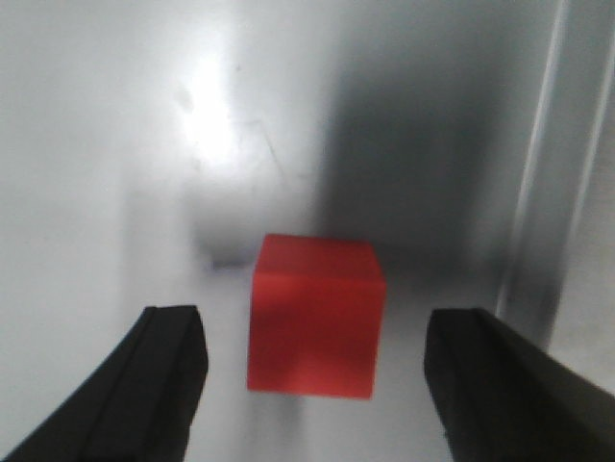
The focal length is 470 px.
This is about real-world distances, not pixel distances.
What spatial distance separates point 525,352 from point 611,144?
0.093 m

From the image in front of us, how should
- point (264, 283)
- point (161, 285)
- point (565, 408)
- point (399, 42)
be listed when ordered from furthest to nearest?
point (161, 285) > point (399, 42) > point (264, 283) > point (565, 408)

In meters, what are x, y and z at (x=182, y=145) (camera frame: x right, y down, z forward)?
(-0.042, -0.023, 0.163)

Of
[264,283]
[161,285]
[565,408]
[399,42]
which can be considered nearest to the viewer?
[565,408]

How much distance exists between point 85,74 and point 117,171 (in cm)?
3.3

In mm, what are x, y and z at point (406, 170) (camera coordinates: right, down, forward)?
(34, -15, 160)

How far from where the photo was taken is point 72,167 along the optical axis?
6.55 inches

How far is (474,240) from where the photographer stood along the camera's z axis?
0.165 m

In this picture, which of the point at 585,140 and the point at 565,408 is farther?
the point at 585,140

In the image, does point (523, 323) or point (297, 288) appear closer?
point (297, 288)

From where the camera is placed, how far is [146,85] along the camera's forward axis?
15.7 cm

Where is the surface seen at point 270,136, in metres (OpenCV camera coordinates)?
(-0.012, -0.026, 0.160)

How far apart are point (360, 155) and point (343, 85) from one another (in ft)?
0.077

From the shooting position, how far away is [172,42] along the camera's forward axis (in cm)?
15.3

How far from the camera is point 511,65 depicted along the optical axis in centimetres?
15.0

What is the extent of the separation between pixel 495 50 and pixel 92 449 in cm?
14.7

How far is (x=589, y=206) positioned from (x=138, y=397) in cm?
14.6

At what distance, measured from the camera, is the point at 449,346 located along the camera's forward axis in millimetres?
100

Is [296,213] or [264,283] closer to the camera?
[264,283]

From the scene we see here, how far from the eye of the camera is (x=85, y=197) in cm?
16.9

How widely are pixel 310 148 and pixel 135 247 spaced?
0.241ft

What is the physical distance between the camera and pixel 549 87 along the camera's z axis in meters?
0.151

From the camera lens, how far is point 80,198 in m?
0.170
